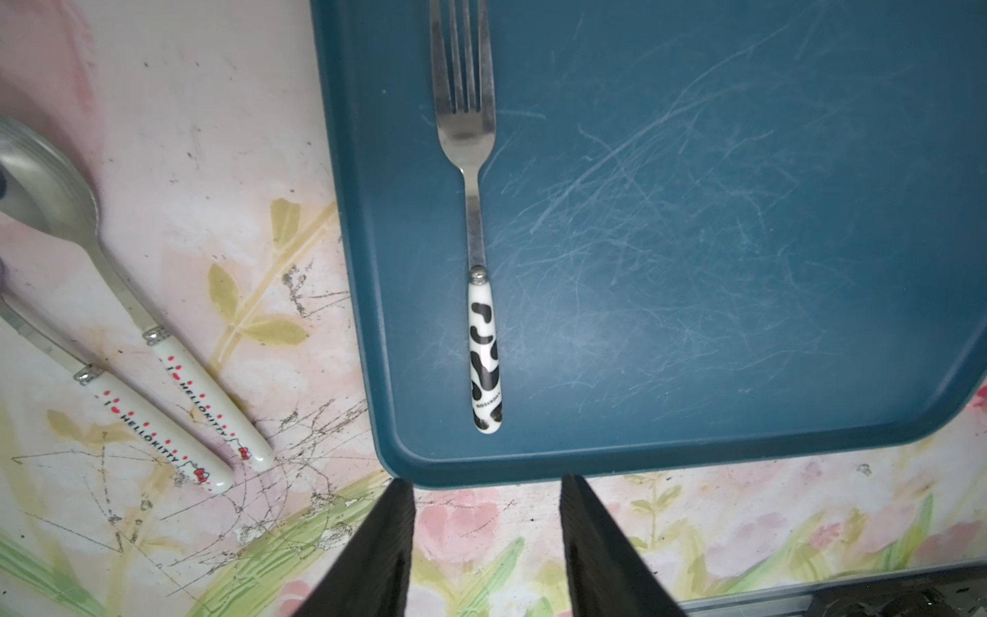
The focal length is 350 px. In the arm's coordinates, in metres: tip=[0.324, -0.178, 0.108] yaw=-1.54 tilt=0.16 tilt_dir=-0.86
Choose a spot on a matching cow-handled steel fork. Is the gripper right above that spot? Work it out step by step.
Matching cow-handled steel fork: pixel (464, 108)
Where the gripper would land: (468, 351)
Gap right in the picture ~ 0.002 m
Gap up in the picture ~ 0.100 m
Picture right, in the arm's axes = (cos(yaw), sin(yaw)) = (cos(-1.54), sin(-1.54)) = (0.031, -1.000)
Picture up, in the arm's axes = (-sin(yaw), cos(yaw)) = (1.000, 0.031)
Move = gap right * picture right + gap up * picture up = 0.002 * (0.031, -1.000) + 0.100 * (1.000, 0.031) = (0.100, 0.001) m
Goal = tip + move = (0.324, -0.178) + (0.100, 0.001) = (0.424, -0.177) m
Distance to move = sqrt(0.100**2 + 0.001**2) = 0.100 m
Lined up (within 0.02 m)? 0.100 >= 0.02, so no
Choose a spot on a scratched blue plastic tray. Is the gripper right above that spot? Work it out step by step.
Scratched blue plastic tray: pixel (735, 183)
Where the gripper would land: (468, 351)
Gap right in the picture ~ 0.126 m
Gap up in the picture ~ 0.071 m
Picture right, in the arm's axes = (cos(yaw), sin(yaw)) = (cos(-1.54), sin(-1.54)) = (0.031, -1.000)
Picture up, in the arm's axes = (-sin(yaw), cos(yaw)) = (1.000, 0.031)
Move = gap right * picture right + gap up * picture up = 0.126 * (0.031, -1.000) + 0.071 * (1.000, 0.031) = (0.075, -0.124) m
Goal = tip + move = (0.324, -0.178) + (0.075, -0.124) = (0.399, -0.302) m
Distance to move = sqrt(0.075**2 + (-0.124)**2) = 0.145 m
Lined up (within 0.02 m)? 0.145 >= 0.02, so no
